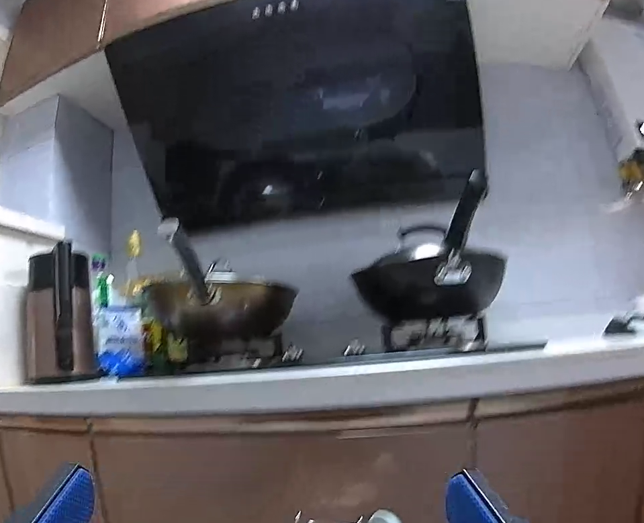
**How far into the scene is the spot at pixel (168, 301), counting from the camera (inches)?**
Estimated at 29.6in.

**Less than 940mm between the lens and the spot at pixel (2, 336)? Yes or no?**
yes

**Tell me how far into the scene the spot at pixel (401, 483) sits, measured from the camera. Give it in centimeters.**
The spot at pixel (401, 483) sits about 47.3cm away.

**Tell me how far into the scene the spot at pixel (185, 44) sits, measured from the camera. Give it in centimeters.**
The spot at pixel (185, 44) sits about 87.5cm away.

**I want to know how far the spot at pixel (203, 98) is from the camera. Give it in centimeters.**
Looks like 92.3cm.

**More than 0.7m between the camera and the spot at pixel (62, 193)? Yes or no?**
yes

